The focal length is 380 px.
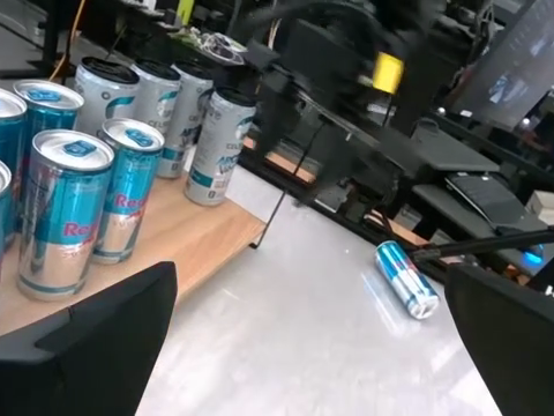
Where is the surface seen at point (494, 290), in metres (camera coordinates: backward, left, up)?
(-0.086, -0.050, -0.019)

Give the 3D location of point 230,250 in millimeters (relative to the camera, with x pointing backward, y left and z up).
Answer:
(-465, 58, -53)

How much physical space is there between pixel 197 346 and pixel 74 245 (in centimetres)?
17.2

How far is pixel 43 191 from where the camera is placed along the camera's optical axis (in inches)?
9.87

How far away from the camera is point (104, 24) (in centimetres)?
352.5

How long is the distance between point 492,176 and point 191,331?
1.299m

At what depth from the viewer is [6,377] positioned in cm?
4.8

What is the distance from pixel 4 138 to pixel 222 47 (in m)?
2.089

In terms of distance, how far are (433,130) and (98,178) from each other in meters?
1.325

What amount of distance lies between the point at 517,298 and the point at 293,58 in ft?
0.763

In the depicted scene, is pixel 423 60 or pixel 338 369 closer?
pixel 423 60

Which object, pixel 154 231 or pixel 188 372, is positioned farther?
pixel 154 231

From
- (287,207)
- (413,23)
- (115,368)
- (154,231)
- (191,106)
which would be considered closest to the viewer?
(115,368)

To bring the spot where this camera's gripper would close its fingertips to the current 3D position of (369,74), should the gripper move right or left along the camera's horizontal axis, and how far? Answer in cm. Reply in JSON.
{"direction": "right", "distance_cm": 5.2}

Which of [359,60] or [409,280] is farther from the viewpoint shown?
[409,280]

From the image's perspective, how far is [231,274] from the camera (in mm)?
497

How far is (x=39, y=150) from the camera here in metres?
0.244

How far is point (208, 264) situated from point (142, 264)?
7.5cm

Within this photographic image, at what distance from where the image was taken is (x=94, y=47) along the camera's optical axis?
3.558 metres

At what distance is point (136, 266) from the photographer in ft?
1.236

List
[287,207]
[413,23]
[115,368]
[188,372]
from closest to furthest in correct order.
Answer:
1. [115,368]
2. [413,23]
3. [188,372]
4. [287,207]

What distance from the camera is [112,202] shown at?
0.321m

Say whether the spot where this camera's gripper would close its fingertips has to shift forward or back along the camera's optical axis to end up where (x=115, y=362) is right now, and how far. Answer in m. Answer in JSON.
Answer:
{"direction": "back", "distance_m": 0.036}

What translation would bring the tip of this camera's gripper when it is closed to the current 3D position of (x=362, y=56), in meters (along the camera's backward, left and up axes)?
(-0.137, -0.047, 0.120)

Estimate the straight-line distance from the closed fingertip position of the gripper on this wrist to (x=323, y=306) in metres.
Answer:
0.435

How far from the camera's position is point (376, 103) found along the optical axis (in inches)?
11.73

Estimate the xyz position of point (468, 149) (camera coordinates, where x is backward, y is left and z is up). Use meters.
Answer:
(-1.369, -0.700, 0.213)
